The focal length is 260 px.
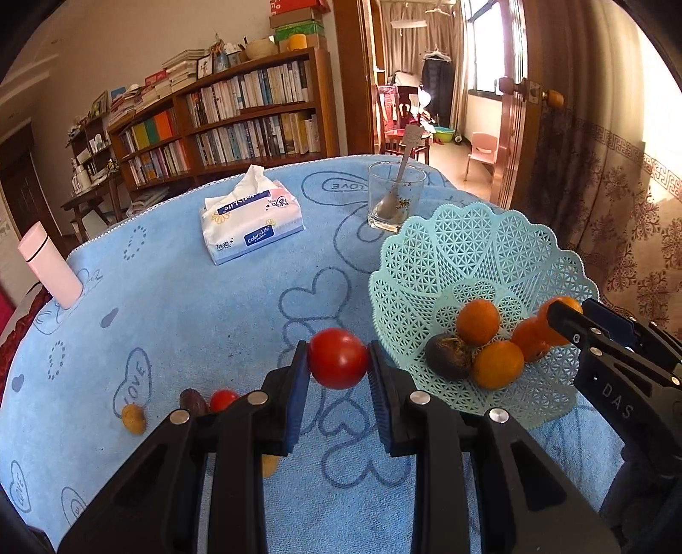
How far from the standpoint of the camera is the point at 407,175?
0.32 metres

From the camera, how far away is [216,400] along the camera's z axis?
16.1 cm

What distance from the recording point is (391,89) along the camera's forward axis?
218.7 cm

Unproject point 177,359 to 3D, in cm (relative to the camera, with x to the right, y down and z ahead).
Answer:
(-15.7, 7.6, 21.4)

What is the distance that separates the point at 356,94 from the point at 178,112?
0.97 metres

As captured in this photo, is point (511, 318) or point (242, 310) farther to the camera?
point (242, 310)

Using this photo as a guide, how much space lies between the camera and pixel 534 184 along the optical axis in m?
0.75

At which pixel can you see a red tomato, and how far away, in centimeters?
[338,358], 10.4 centimeters

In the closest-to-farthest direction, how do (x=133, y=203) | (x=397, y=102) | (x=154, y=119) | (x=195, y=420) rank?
1. (x=195, y=420)
2. (x=154, y=119)
3. (x=133, y=203)
4. (x=397, y=102)

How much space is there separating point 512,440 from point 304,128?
1.27 meters

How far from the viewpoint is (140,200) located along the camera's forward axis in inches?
58.02

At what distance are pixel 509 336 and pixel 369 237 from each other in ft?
0.64

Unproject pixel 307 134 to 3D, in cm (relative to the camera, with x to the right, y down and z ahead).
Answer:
(-14.3, -67.6, 107.7)

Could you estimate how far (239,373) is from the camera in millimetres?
204

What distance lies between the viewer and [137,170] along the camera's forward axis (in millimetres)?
1389

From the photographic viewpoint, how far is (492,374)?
0.16m

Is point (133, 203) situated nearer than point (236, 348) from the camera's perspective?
No

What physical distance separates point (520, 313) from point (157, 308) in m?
0.40
